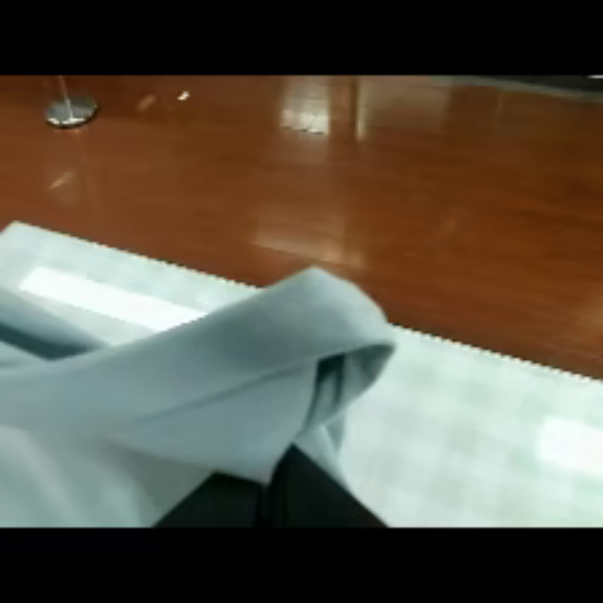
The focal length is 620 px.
Operator: Please tell me the depth of pixel 216,483 as seen from the camera. (Unit: cm)
Robot: approx. 15.3 centimeters
